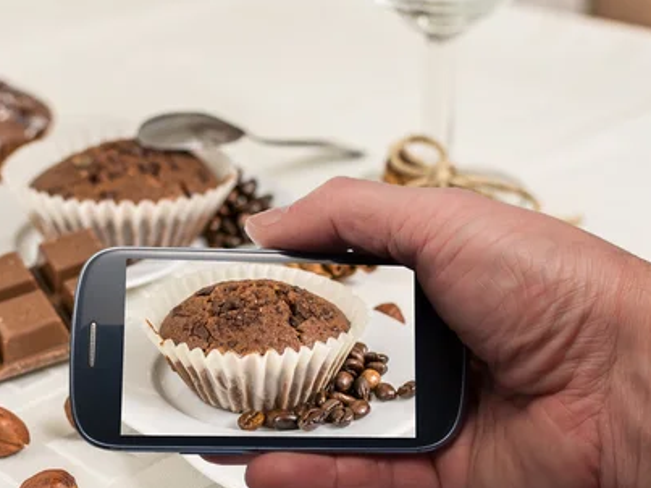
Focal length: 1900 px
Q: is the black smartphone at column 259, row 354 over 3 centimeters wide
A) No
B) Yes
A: B
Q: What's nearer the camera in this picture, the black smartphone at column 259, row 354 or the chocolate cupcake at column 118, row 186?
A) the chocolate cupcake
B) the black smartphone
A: B
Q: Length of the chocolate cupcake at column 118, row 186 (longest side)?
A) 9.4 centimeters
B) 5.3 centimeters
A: A
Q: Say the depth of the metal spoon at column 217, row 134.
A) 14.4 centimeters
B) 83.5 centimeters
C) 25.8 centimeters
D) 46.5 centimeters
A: B
